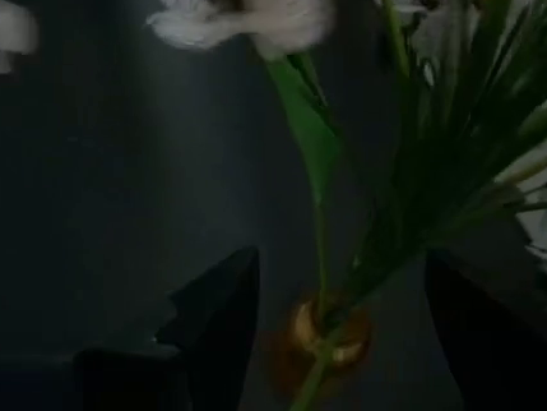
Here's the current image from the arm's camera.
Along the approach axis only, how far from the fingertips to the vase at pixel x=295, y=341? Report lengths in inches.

6

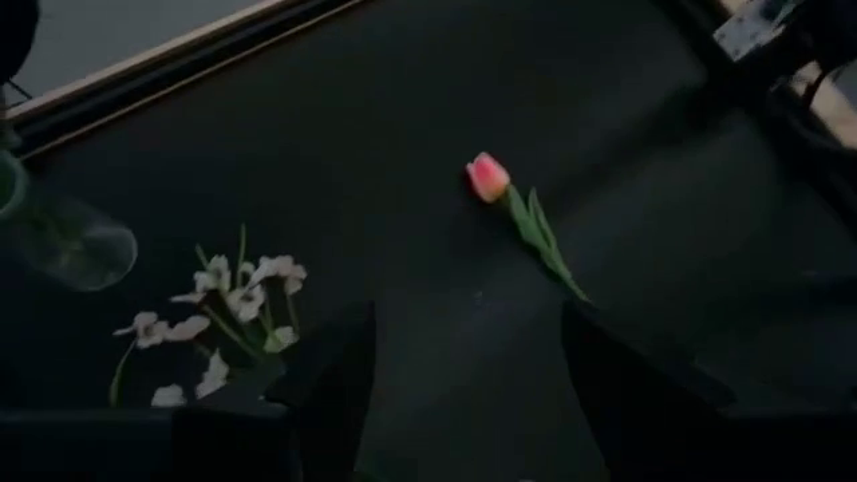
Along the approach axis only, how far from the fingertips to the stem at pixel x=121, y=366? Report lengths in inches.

7

